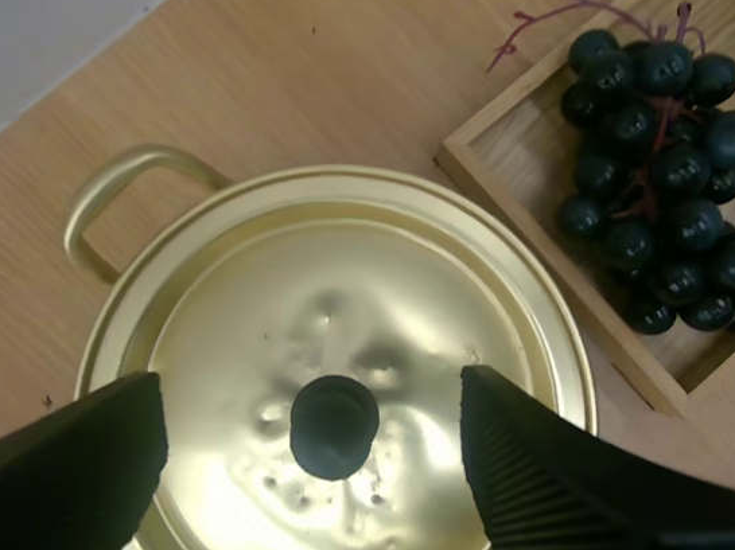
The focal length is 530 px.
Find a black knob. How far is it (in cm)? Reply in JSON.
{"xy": [334, 425], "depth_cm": 14.5}
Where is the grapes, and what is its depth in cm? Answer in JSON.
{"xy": [667, 178], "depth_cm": 20.0}
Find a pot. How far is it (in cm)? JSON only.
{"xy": [136, 339], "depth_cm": 17.4}
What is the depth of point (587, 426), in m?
0.17
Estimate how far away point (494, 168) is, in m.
0.25
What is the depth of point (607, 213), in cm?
21.5
